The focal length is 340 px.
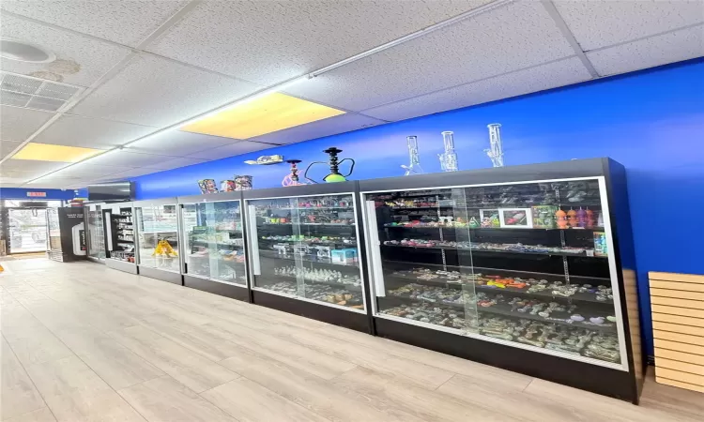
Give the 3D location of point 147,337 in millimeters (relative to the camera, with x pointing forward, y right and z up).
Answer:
(3270, -1963, -1214)

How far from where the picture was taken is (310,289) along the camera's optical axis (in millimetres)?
3932

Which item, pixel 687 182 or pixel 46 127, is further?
pixel 46 127

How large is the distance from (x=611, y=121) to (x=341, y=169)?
2.61m

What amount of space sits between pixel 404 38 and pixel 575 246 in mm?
1849

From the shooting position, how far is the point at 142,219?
6941mm

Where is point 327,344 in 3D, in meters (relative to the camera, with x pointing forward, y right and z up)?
(2.91, -0.21, -1.15)

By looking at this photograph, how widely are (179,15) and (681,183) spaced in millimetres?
3089

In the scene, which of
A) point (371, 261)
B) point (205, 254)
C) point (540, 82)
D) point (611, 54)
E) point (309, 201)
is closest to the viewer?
point (611, 54)

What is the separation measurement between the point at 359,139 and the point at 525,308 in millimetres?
2414

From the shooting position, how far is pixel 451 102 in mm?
2998

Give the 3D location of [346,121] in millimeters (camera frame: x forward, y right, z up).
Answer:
(3553, -54, 937)

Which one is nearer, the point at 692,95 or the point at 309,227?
the point at 692,95

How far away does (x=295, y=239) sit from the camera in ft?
13.4

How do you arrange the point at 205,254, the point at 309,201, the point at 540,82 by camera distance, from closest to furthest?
the point at 540,82, the point at 309,201, the point at 205,254

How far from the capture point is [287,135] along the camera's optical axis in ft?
13.5

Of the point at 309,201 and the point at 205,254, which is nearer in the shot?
the point at 309,201

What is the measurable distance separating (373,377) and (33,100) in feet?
10.6

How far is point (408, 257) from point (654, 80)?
2.25 metres

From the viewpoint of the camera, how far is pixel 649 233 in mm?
2357

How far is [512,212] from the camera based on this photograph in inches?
100

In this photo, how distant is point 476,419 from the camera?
1.82 m

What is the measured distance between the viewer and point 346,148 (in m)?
4.06
